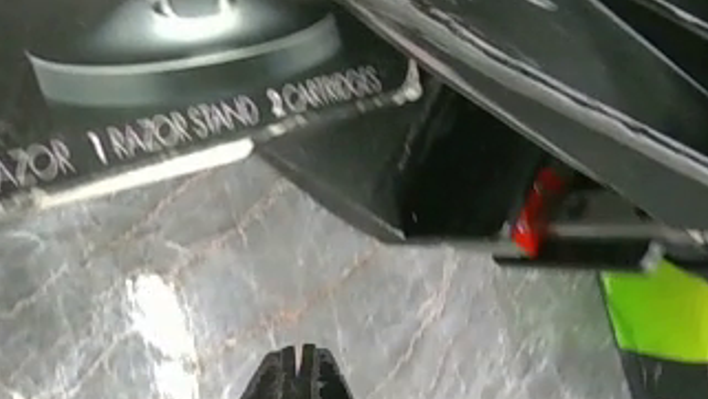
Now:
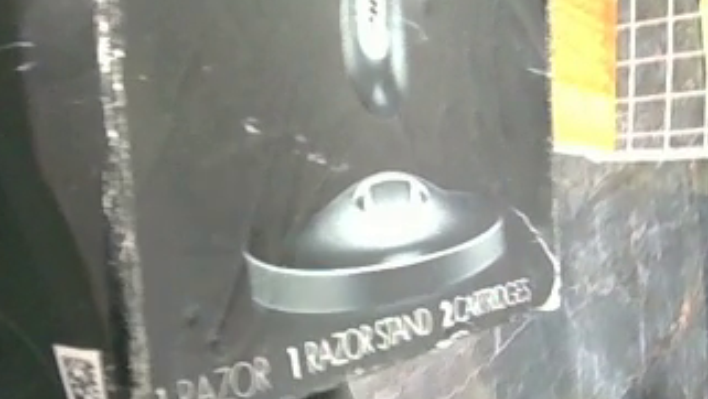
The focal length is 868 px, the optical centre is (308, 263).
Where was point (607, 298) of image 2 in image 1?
hidden
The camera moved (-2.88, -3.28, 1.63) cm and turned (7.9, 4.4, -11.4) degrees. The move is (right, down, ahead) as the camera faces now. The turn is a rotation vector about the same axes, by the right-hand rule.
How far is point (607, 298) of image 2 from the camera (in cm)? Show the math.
Same point in image 1: hidden, so can't triangulate
Depth ≈ 34.8 cm
